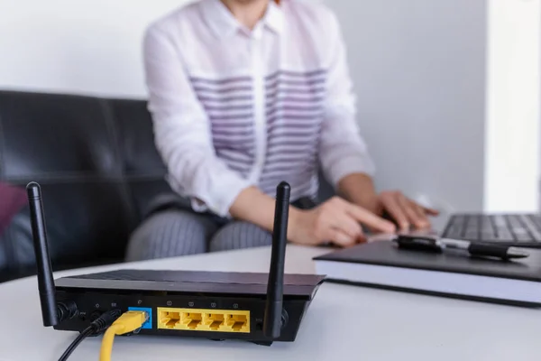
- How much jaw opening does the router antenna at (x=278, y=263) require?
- 0.4 in
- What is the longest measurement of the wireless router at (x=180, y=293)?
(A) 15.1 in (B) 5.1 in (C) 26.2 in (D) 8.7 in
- D
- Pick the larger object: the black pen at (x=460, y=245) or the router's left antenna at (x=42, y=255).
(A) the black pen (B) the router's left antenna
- A
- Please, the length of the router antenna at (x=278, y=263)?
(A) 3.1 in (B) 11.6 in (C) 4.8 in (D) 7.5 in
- C
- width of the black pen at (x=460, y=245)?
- 0.4 in
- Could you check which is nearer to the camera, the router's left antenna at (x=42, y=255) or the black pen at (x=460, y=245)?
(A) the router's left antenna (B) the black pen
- A
